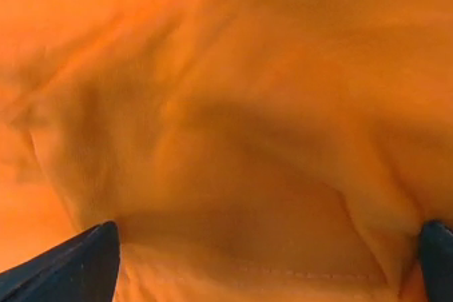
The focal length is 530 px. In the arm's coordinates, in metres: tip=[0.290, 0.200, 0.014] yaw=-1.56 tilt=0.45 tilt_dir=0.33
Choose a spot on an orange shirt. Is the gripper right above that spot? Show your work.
Orange shirt: pixel (270, 58)
Going straight down, the gripper lands at: (269, 237)
Offset right in the picture ≈ 0.002 m
Offset up in the picture ≈ 0.051 m
Picture right, in the arm's axes = (cos(yaw), sin(yaw)) = (cos(-1.56), sin(-1.56)) = (0.011, -1.000)
Picture up, in the arm's axes = (-sin(yaw), cos(yaw)) = (1.000, 0.011)
Move = offset right · picture right + offset up · picture up = 0.002 · (0.011, -1.000) + 0.051 · (1.000, 0.011) = (0.051, -0.001) m
Goal = tip + move = (0.290, 0.200) + (0.051, -0.001) = (0.341, 0.199) m
Distance to move = √(0.051² + (-0.001)²) = 0.051 m
Lined up (within 0.02 m)? 0.051 ≥ 0.02, so no
